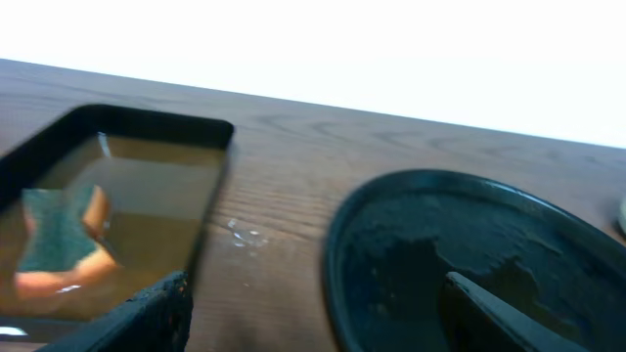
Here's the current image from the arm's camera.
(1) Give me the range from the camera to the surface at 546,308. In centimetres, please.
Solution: 29.2 centimetres
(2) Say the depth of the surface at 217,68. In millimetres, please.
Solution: 553 millimetres
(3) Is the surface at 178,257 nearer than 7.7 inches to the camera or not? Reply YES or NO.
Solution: NO
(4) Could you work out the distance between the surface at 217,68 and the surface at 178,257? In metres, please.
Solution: 0.387 metres
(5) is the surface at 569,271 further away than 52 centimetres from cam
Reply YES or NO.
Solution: NO
